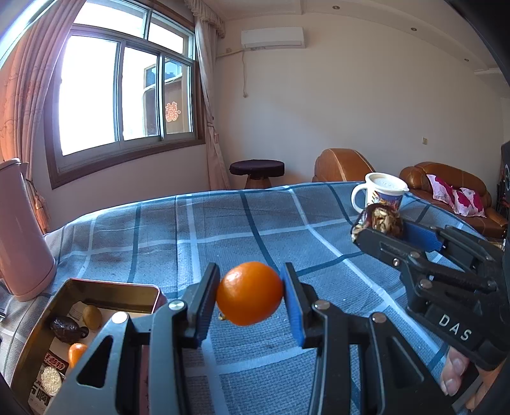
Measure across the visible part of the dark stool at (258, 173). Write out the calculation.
Physical span ≈ 53.9 cm
Edge pixels: (233, 174), (283, 173)
Span in pixels = √((283 − 233)² + (174 − 173)²) = 50 px
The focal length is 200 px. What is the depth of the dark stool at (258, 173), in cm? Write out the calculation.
Depth = focal length × physical span ÷ span in pixels = 200 × 53.9 ÷ 50 = 215.6 cm
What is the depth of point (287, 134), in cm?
222.8
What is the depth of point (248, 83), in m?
2.06
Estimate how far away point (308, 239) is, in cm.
32.3
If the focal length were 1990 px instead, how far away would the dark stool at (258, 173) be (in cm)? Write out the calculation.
Depth = focal length × physical span ÷ span in pixels = 1990 × 53.9 ÷ 50 = 2145.2 cm
